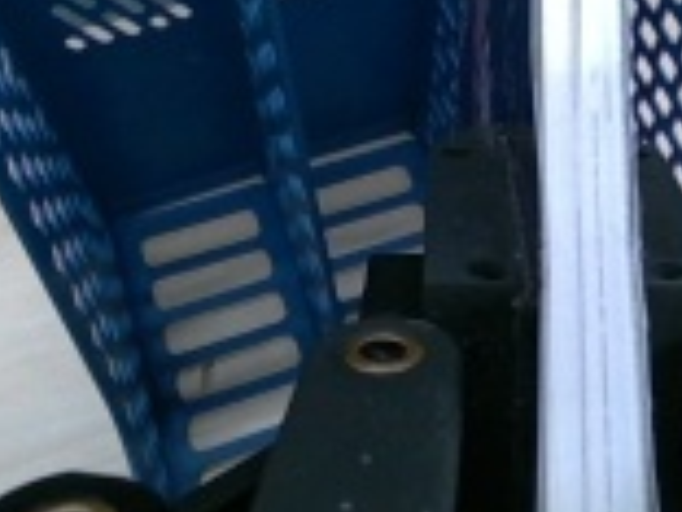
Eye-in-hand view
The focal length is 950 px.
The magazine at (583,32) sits 7.6 cm from the camera.
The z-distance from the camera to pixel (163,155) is 46.8 cm.
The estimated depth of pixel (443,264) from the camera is 8.5 cm.
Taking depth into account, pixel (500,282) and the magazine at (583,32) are 2.3 cm apart.
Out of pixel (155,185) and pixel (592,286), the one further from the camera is pixel (155,185).
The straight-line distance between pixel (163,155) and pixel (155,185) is 2.8 cm.
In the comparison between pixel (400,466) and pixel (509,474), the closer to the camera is pixel (400,466).
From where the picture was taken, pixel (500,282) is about 8.2 cm away.
